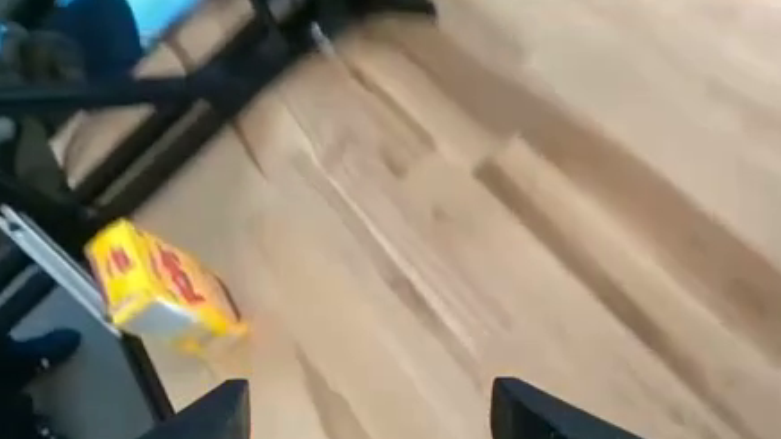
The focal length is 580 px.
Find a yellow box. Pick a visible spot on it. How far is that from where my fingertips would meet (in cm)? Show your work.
Where the fingertips would meet: pixel (378, 400), depth ≈ 10.9 cm
Yellow box: pixel (171, 307), depth ≈ 41.0 cm
Ahead = object depth - fingertip depth = 41.0 - 10.9 = 30.1 cm
Right of the fingertips ≈ -11.7 cm
Down from the fingertips ≈ -1.4 cm
Distance = √(ahead² + right² + down²) = √(30.1² + (-11.7)² + (-1.4)²) = 32.3 cm
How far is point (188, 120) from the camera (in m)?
0.588
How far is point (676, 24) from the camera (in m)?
0.416
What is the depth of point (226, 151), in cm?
57.3
